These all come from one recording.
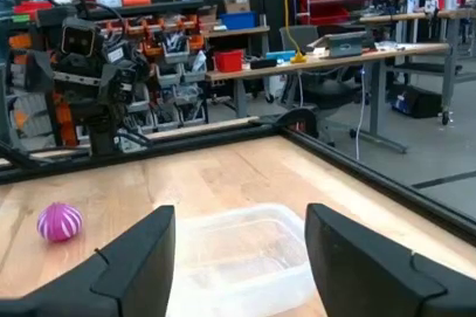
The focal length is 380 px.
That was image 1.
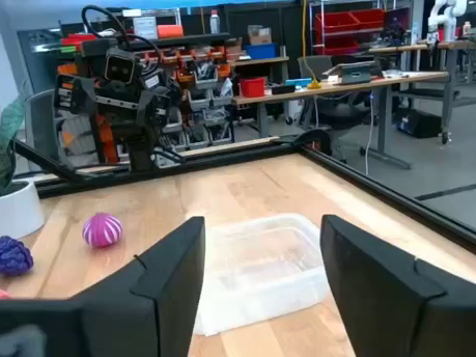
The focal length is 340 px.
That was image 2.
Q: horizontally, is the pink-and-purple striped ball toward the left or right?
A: left
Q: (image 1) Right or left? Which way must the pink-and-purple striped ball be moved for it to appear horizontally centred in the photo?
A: right
